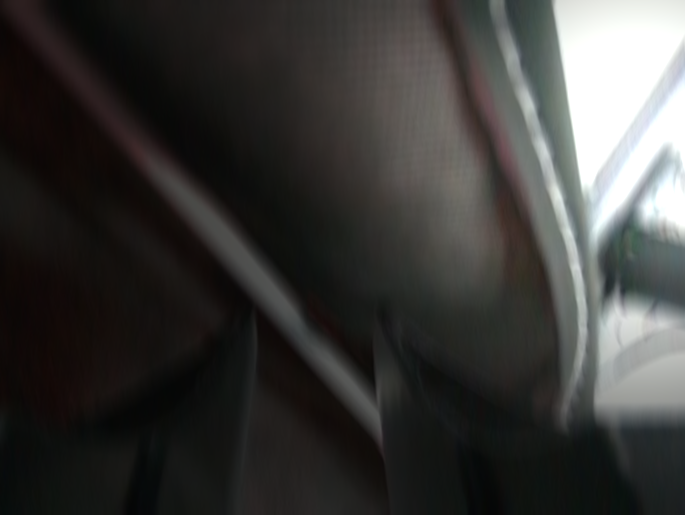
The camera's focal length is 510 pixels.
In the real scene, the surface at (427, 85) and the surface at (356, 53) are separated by 0.6 inches, point to point.
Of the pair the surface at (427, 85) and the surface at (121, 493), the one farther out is the surface at (427, 85).
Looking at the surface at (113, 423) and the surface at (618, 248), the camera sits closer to the surface at (113, 423).
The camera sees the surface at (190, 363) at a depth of 4.0 inches.
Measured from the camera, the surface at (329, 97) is 3.9 inches away.
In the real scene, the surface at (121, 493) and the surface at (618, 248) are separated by 17.1 inches, point to point.
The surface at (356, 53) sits 3.6 inches from the camera.
